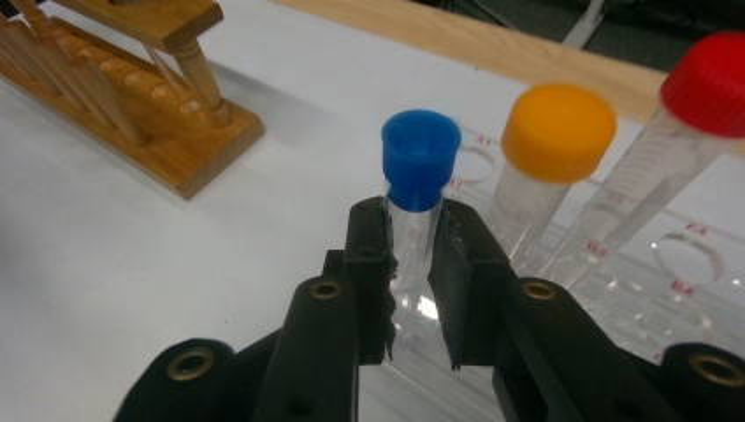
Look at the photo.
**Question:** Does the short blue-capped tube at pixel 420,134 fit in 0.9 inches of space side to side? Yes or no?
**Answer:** Yes

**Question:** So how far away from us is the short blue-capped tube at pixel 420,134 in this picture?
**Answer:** Around 6.5 centimeters.

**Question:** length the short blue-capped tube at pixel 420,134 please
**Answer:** I make the short blue-capped tube at pixel 420,134 about 1.9 centimeters.

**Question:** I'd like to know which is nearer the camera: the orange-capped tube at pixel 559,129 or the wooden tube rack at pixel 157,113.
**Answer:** The orange-capped tube is closer to the camera.

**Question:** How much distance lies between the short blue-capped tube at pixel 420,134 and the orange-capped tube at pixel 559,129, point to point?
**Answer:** Roughly 3.1 centimeters.

